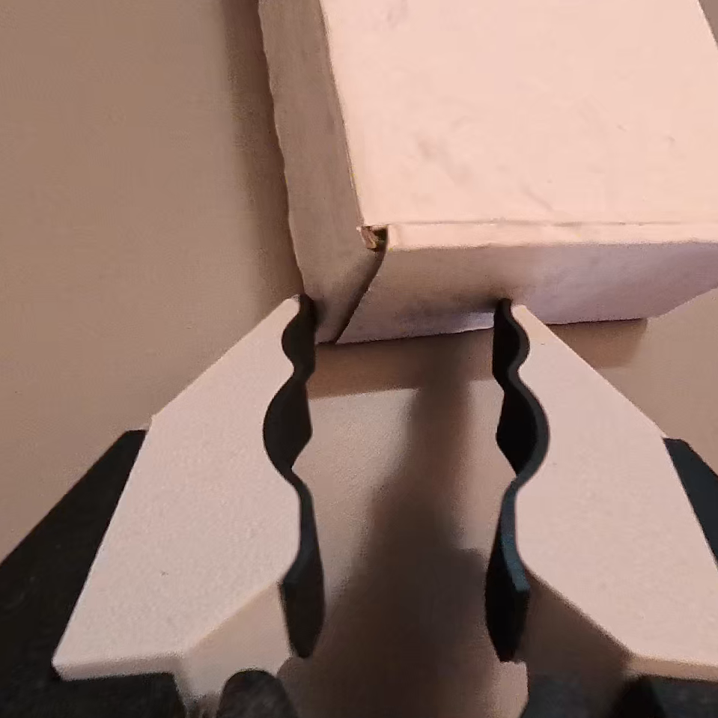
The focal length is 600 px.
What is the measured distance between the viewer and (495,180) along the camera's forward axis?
120 millimetres

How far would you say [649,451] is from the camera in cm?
8.5

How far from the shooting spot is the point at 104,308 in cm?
14.9

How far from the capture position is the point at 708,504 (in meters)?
0.076

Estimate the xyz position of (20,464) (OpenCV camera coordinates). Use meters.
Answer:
(-0.071, 0.022, 0.135)

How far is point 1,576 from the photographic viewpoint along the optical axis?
74mm

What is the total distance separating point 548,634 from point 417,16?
122 mm

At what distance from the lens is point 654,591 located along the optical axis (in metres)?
0.066

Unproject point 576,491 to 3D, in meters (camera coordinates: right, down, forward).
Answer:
(0.030, 0.018, 0.080)

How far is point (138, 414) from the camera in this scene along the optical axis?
143 mm

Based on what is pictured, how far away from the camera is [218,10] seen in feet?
0.603

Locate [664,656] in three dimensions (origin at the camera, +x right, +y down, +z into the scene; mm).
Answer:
(32, 31, 60)

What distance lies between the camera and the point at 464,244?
11.3 centimetres
